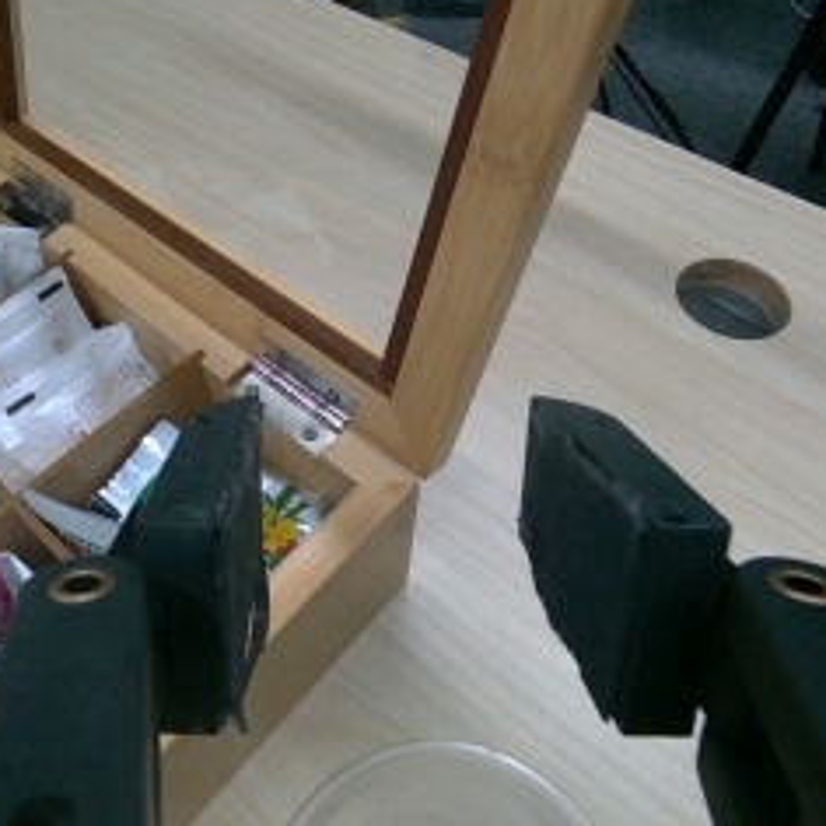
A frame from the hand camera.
Edge to edge, the metal hinge at 306,407 spans 2 cm.
